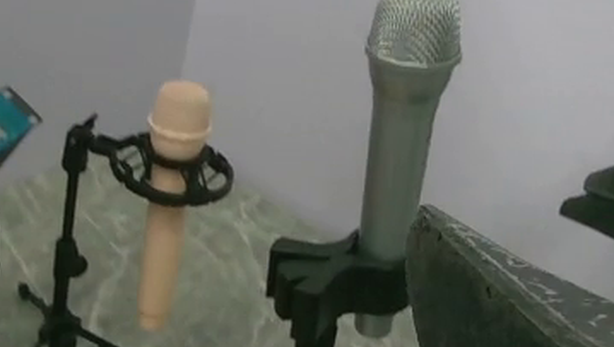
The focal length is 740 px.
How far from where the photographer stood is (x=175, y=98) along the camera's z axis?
21.81 inches

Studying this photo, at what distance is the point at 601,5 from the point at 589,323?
0.786 metres

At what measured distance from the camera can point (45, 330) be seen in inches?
26.79

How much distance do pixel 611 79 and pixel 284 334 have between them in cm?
45.4

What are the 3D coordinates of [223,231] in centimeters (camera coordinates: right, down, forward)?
(-11.5, 7.7, 99.5)

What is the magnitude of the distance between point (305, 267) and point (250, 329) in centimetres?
43.5

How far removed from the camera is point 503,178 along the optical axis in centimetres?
92.5

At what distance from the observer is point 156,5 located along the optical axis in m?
1.031

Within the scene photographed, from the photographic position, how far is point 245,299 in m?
0.891

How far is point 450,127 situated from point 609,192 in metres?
0.448

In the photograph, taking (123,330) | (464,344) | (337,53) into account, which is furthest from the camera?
(337,53)

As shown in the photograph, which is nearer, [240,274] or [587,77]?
[587,77]

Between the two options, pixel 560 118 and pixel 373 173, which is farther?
pixel 560 118

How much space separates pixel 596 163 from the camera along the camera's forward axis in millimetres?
861

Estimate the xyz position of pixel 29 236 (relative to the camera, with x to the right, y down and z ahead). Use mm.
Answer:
(-340, 78, 881)

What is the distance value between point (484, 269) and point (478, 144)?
0.840 meters

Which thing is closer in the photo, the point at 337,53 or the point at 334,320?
the point at 334,320

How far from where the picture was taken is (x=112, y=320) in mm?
803

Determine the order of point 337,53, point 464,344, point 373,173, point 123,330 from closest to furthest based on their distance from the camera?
point 464,344 < point 373,173 < point 123,330 < point 337,53

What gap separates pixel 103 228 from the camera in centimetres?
93.2

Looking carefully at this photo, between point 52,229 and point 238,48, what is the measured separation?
0.381 meters

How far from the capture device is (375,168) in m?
0.419

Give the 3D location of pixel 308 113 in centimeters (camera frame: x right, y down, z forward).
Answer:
(0.0, -8.6, 105.2)
